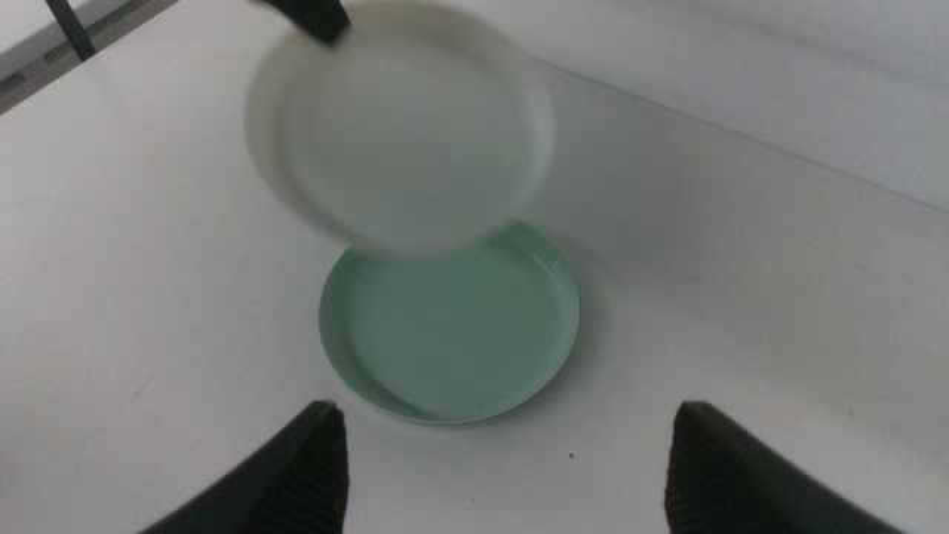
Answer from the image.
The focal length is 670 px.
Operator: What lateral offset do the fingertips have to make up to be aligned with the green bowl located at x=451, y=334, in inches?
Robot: 1 left
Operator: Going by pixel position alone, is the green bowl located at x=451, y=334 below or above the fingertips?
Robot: above
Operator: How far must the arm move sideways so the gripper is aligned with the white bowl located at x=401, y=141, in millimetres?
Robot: 53 left
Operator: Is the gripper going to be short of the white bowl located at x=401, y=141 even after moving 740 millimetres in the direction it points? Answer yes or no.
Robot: no
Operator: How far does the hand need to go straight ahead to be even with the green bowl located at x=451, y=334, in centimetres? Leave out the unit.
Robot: 33
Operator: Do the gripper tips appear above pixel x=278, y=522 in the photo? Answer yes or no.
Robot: yes
